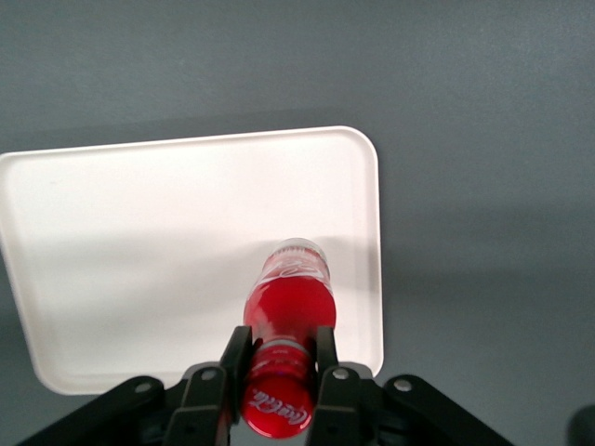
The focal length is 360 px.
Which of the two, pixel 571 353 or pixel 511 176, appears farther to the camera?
pixel 571 353

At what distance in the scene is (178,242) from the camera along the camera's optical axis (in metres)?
0.364

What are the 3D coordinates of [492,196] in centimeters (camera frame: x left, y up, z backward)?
(-18.3, 2.6, -34.3)

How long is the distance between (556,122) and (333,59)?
0.698ft

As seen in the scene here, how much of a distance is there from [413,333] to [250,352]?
0.278m

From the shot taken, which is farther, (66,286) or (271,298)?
(66,286)

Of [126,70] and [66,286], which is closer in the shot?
[126,70]

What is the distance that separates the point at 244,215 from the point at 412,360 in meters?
0.236

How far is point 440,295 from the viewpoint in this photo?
0.367 m

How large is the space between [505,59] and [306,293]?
283mm

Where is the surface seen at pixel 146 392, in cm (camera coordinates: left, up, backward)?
(4.4, -4.8, -10.1)

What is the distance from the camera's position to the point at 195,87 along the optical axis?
33.3 centimetres

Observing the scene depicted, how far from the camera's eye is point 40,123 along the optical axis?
34.6 cm

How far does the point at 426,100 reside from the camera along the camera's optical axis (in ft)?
1.072

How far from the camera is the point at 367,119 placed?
1.091ft

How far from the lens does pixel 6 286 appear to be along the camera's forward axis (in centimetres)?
38.5

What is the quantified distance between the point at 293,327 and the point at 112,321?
0.989 feet

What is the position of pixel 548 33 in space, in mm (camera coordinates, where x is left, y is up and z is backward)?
(-216, 166, -311)

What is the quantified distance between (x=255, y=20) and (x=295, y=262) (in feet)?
0.738

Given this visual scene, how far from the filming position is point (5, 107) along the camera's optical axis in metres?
0.344

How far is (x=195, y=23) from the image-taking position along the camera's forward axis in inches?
12.64

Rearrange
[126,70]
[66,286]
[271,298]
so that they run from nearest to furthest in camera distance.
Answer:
1. [271,298]
2. [126,70]
3. [66,286]

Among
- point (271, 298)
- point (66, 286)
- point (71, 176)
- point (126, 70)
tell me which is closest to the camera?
point (271, 298)
